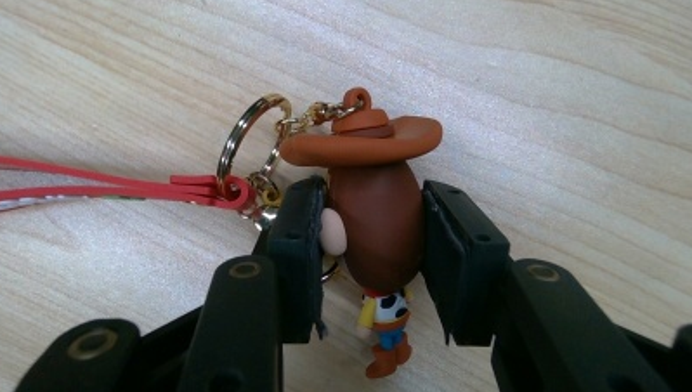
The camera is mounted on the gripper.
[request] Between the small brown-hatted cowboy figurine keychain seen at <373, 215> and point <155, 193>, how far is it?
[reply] Around 64 mm
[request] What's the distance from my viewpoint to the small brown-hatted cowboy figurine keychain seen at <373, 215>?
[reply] Around 83 mm
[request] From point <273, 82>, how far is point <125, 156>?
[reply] Around 48 mm
